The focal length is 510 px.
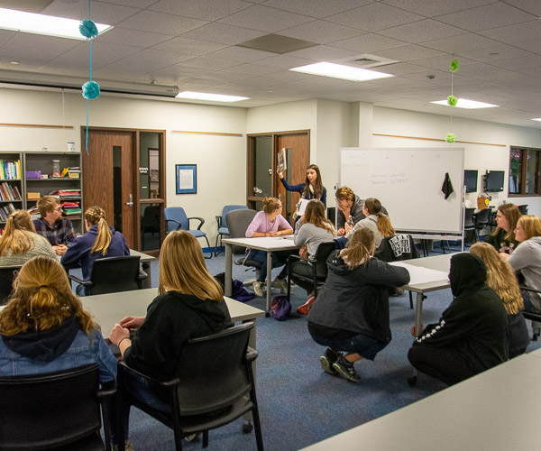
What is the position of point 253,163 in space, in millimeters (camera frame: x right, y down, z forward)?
(-311, -1151, 9562)

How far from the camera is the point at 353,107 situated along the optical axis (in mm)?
8602

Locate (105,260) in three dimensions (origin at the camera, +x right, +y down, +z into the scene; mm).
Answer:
(-1212, 254, 3758)

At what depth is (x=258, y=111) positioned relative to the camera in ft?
30.4

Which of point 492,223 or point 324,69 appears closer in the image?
point 324,69

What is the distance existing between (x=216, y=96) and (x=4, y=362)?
676cm

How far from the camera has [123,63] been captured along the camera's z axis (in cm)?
571

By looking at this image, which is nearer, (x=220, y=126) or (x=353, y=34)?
(x=353, y=34)

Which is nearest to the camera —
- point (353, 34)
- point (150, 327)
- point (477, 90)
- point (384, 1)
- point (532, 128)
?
point (150, 327)

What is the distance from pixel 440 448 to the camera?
1.39 meters

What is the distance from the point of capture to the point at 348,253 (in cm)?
331

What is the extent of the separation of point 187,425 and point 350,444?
0.95 meters

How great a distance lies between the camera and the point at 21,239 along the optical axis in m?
3.54

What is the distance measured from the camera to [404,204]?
740 cm

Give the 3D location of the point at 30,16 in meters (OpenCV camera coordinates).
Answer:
(-1.96, -1.70, 4.18)

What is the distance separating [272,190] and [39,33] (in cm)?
509

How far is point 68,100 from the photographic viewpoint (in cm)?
755

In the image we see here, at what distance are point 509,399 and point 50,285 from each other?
1.70 m

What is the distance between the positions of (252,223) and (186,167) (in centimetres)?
327

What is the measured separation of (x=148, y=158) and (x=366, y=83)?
3.78 metres

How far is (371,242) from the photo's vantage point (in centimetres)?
336

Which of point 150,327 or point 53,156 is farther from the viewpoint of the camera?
point 53,156

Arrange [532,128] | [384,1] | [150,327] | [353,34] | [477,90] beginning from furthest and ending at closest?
1. [532,128]
2. [477,90]
3. [353,34]
4. [384,1]
5. [150,327]
